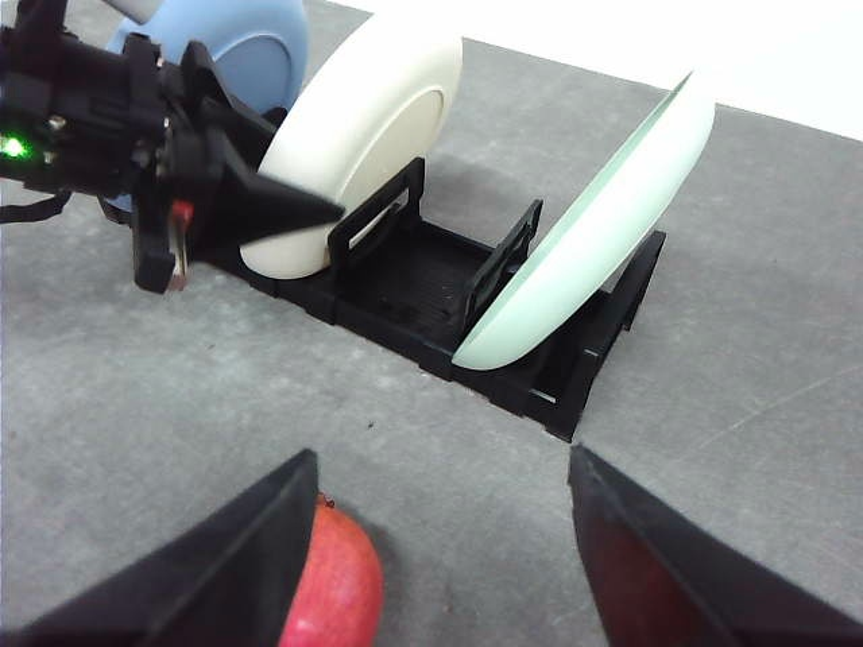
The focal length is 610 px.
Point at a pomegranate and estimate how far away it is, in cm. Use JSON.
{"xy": [337, 605], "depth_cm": 23.4}
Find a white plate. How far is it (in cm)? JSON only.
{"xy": [618, 208], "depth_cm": 24.6}
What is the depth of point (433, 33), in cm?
32.3
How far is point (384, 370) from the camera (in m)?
0.393
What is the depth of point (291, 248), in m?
0.349
